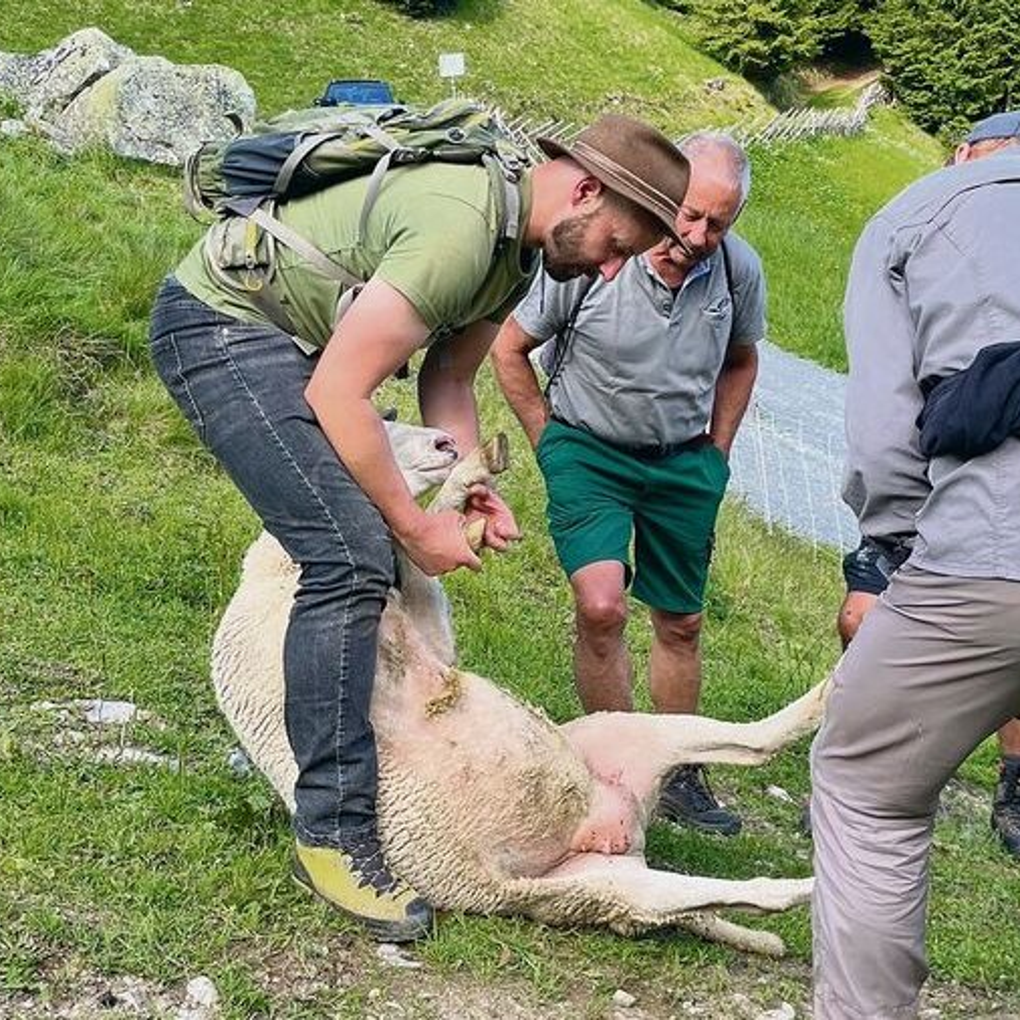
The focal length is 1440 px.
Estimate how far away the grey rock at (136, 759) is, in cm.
452.7
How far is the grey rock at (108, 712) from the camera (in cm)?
476.2
